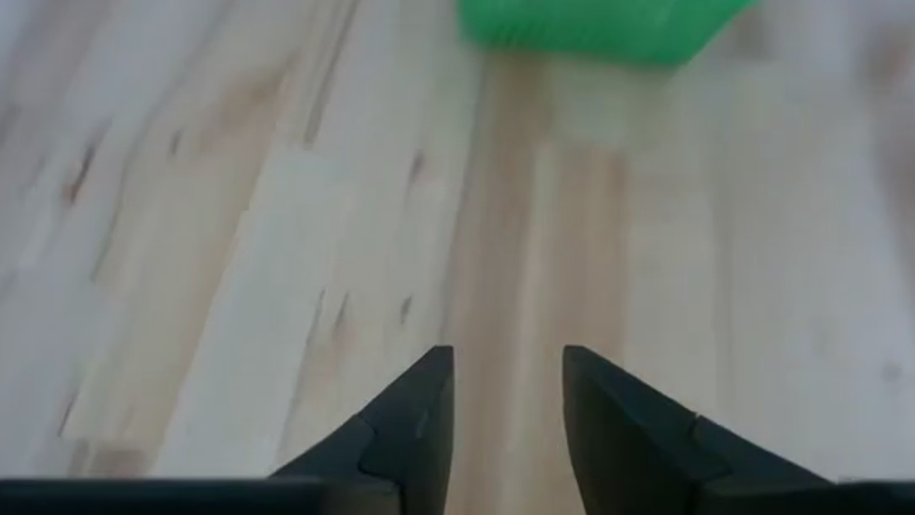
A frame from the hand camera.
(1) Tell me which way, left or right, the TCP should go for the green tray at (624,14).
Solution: right
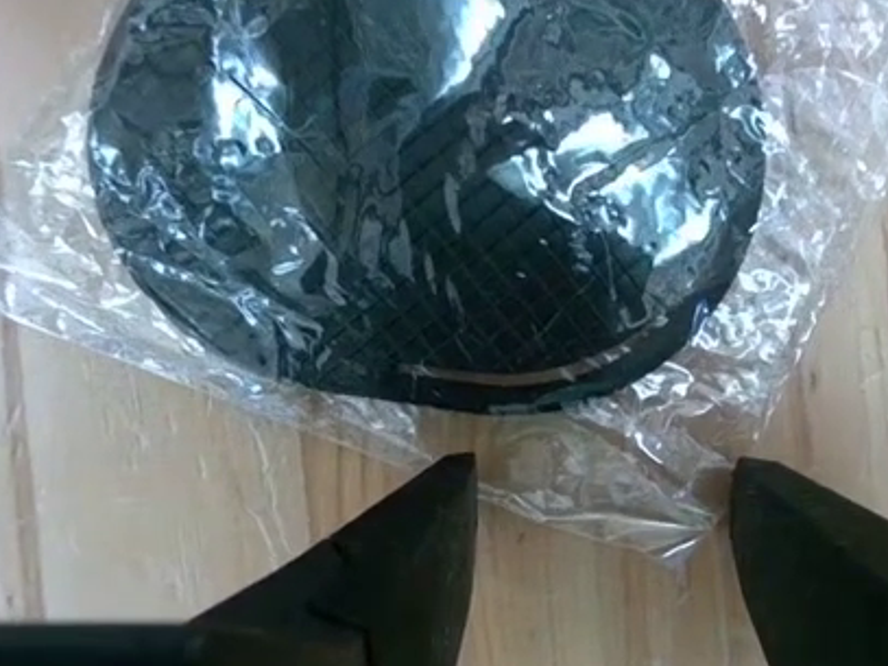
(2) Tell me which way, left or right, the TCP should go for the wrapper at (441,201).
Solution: left
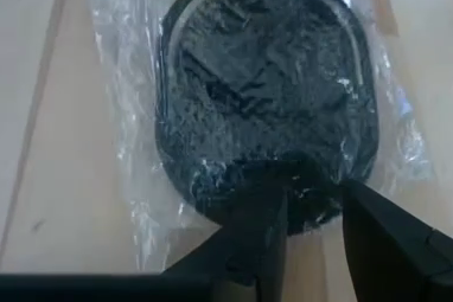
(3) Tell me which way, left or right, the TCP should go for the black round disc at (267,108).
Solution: left
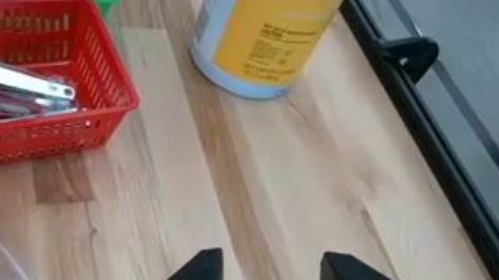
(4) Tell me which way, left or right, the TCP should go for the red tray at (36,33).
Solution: left
